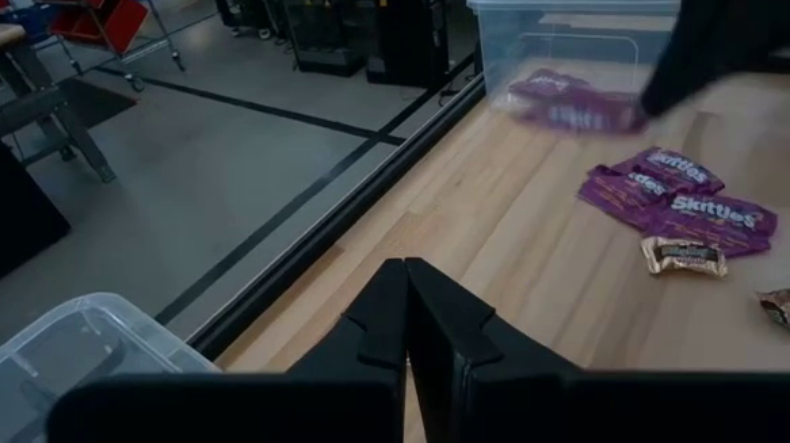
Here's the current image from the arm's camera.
Input: Tell me how far the end effector's fingertips are from the topmost purple packet near (659, 163).
1: 8.8 inches
2: 32.8 inches
3: 17.0 inches
Output: 3
